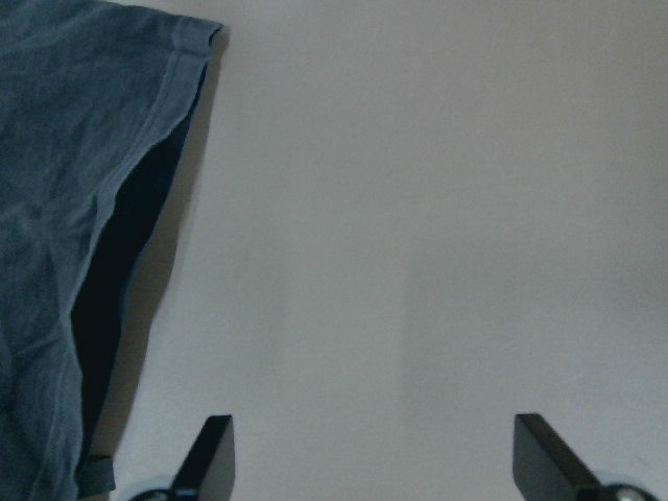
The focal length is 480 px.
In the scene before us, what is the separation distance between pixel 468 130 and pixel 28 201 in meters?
0.235

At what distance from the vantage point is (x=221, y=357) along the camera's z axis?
0.235 metres

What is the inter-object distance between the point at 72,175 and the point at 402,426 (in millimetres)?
208

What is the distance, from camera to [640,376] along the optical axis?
236 mm

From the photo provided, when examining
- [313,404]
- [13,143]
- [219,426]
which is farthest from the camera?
[13,143]

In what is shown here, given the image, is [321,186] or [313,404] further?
[321,186]

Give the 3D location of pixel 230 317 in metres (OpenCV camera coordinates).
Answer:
(-0.053, 0.034, 0.241)

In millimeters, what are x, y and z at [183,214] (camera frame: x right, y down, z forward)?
(-82, -18, 259)

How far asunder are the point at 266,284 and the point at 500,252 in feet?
0.402

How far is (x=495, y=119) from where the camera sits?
0.884 ft

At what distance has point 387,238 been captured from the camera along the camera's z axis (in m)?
0.253

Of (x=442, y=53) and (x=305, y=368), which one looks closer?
(x=305, y=368)

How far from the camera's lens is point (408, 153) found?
267 millimetres

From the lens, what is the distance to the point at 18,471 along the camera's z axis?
216 mm

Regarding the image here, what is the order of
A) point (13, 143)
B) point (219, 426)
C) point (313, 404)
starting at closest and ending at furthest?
point (219, 426) < point (313, 404) < point (13, 143)

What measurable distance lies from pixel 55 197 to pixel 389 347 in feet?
0.607

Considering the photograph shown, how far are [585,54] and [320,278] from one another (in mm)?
199

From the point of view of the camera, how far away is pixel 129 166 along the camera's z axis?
0.805 feet

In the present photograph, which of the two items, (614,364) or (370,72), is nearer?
(614,364)

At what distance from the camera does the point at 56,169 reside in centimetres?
25.0

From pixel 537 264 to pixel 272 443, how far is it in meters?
0.160

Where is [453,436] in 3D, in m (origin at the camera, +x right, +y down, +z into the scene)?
(0.055, 0.088, 0.225)

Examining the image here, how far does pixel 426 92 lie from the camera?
0.898 ft
